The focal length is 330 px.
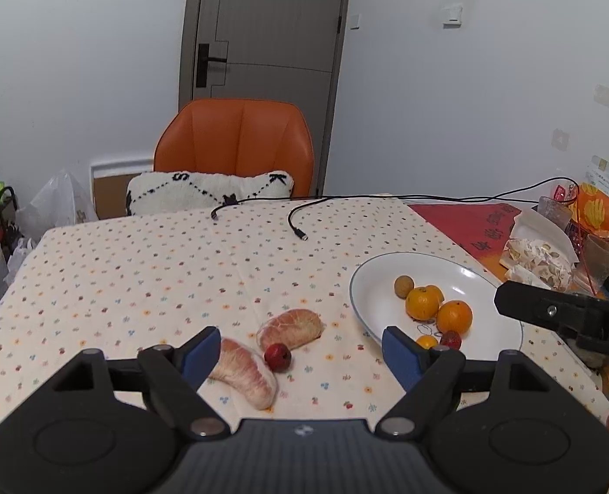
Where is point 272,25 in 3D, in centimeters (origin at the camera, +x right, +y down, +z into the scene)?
(-16.9, -118.8, 144.0)

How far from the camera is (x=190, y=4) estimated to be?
1212 mm

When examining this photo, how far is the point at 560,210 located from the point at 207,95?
160.7 centimetres

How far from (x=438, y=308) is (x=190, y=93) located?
1.601 m

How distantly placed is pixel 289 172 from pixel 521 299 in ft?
2.691

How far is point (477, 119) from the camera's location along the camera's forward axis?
37.49 inches

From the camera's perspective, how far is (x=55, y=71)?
108.4 centimetres

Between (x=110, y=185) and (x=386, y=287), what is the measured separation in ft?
5.124

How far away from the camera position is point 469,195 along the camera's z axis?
104.5cm

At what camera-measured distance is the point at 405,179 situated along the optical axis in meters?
1.353

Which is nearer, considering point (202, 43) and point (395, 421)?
point (395, 421)

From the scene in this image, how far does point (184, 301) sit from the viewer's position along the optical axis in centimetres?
34.4

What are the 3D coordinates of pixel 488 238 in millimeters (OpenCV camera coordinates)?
(388, -20, 605)

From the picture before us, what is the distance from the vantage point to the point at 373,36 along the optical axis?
1365 millimetres

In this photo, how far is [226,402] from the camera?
243 millimetres

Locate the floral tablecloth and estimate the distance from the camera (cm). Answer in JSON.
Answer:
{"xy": [141, 269], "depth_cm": 38.5}

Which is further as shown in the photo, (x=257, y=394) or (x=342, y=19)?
(x=342, y=19)

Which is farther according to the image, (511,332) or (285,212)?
(285,212)
